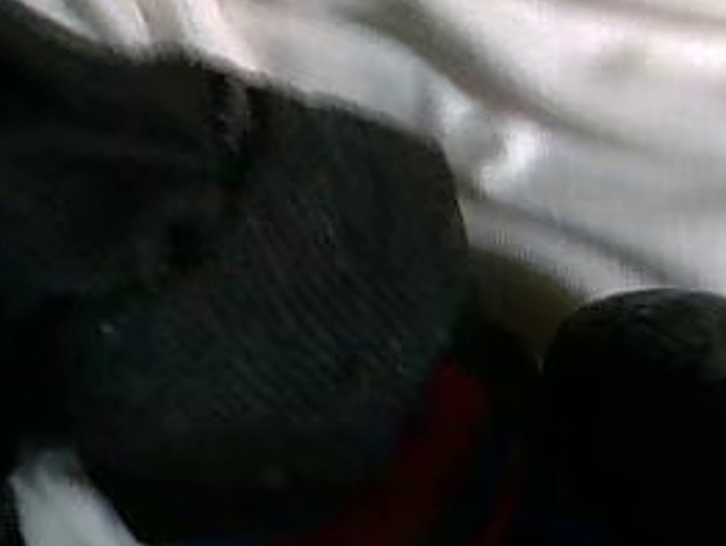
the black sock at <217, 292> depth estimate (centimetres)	7.3
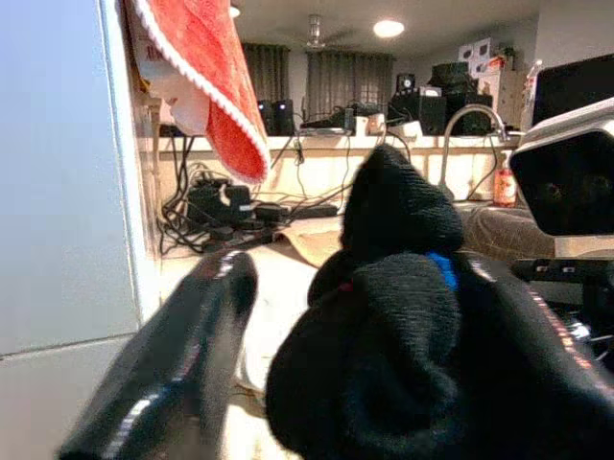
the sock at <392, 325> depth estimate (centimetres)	7.0
